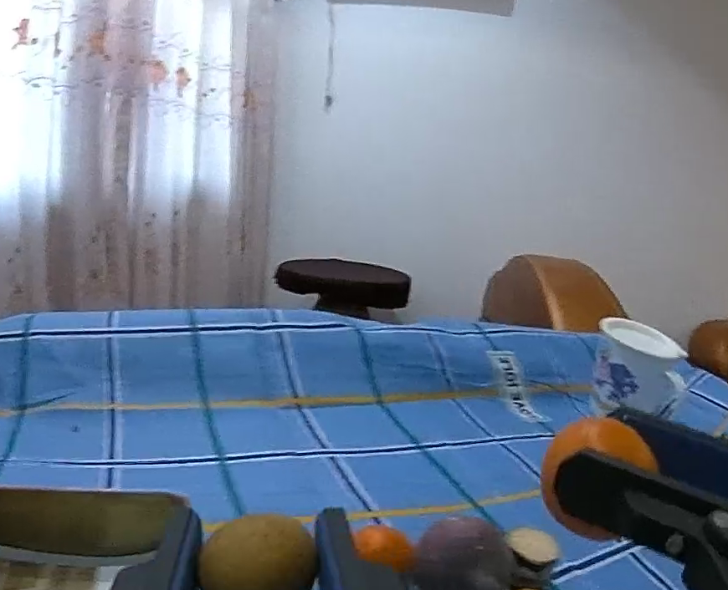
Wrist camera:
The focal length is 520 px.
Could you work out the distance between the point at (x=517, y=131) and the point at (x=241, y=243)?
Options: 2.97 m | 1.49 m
1.49 m
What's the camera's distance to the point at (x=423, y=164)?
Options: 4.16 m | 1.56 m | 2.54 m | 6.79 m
2.54 m
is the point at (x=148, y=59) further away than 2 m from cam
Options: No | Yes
No
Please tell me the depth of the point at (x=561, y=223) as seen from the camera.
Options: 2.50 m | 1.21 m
2.50 m
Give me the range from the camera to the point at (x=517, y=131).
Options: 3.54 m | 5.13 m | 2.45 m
2.45 m
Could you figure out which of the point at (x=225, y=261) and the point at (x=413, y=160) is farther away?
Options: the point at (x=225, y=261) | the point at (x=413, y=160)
the point at (x=413, y=160)
